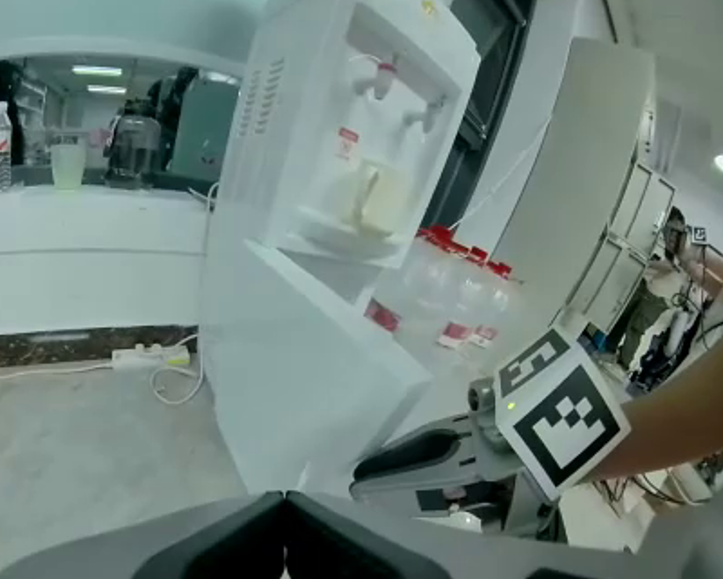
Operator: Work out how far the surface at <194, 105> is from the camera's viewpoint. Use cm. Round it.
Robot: 75cm
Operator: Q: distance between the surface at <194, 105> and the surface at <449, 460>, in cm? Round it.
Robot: 111cm
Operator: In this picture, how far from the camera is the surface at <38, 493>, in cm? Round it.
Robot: 15cm
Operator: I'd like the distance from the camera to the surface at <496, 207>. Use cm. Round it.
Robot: 145cm
